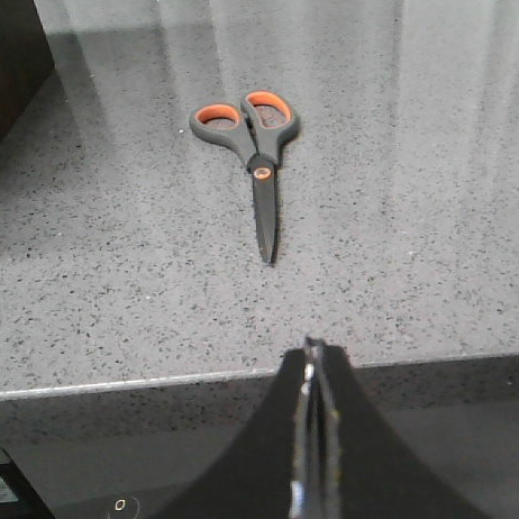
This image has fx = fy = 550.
1. On which side, left or right, of the fingers is the scissors at pixel <257, 148>? Answer in JSON.
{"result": "left"}
2. If we only count the gripper's forward direction, how far is the scissors at pixel <257, 148> from the fingertips? I need it in centimeters. Answer in JSON.
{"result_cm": 29.0}
